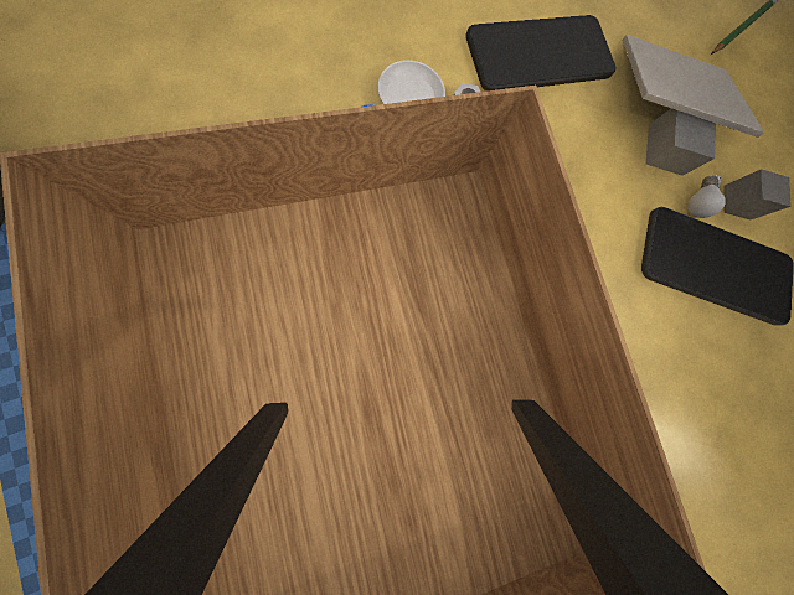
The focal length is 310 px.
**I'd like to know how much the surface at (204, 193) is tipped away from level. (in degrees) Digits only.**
90

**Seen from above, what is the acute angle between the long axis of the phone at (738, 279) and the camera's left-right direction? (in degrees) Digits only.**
18

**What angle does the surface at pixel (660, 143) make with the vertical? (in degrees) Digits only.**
0

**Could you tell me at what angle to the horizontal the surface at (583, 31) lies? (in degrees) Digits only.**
0

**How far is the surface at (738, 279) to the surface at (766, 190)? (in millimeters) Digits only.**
87

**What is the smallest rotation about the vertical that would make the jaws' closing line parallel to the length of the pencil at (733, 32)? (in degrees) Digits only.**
40

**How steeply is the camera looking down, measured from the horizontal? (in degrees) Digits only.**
78

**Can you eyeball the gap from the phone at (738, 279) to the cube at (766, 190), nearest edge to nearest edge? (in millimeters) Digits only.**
25

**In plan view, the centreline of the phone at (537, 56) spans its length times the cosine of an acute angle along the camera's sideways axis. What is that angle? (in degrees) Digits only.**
14

